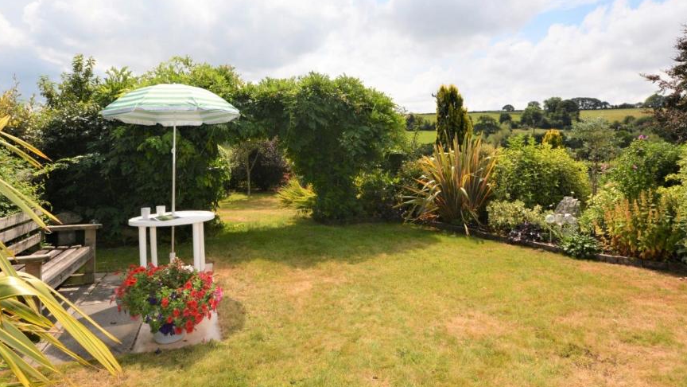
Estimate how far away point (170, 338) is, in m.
3.400
